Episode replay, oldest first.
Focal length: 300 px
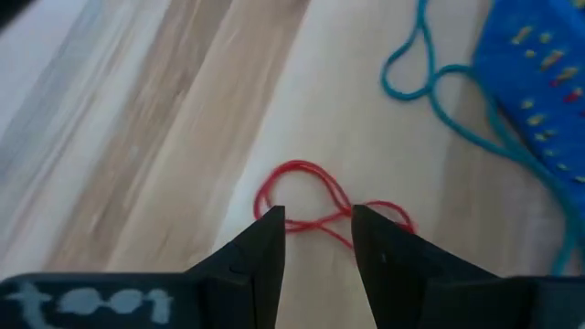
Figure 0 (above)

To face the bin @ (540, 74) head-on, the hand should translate 7.9 cm to the right and 5.1 cm up.
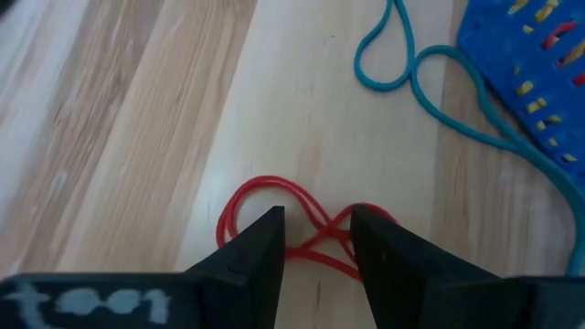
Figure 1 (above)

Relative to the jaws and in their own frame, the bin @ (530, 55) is 6.4 cm to the right, 5.7 cm up and 0.2 cm forward.
